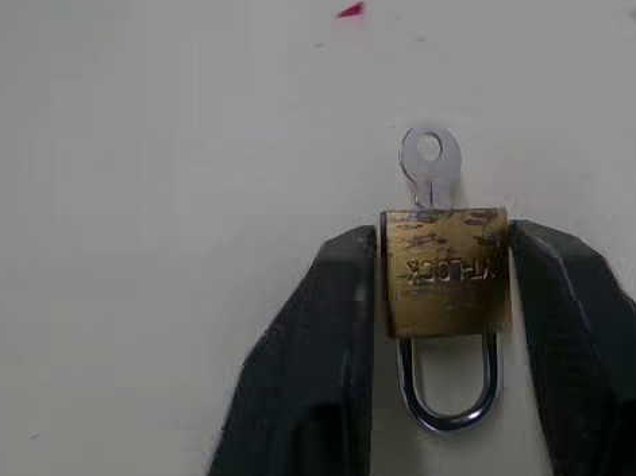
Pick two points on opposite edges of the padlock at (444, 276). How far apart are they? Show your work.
Actual size ≈ 6.1 cm
Edges: (444, 130), (444, 430)
Apparent size = 430 - 130 = 300 px
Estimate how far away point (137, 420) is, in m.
0.099
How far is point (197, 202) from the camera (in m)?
0.112
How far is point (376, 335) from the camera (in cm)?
10.2
